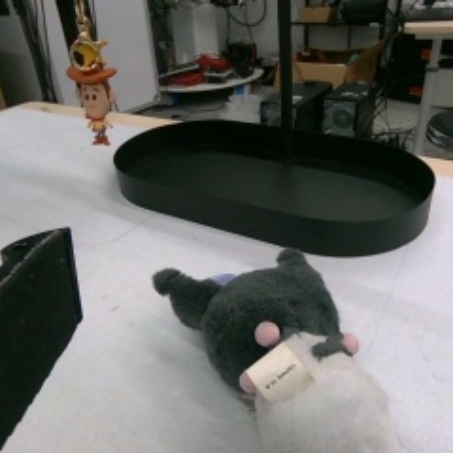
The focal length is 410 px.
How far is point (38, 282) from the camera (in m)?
0.077
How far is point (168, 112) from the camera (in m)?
2.724
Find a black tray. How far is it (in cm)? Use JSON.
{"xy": [329, 199], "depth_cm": 35.8}
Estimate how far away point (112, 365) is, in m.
0.221
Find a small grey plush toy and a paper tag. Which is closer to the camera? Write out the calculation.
Small grey plush toy: at (223, 304), depth ≈ 18.6 cm
Paper tag: at (280, 374), depth ≈ 13.9 cm
Comparison: 13.9 < 18.6
Answer: paper tag
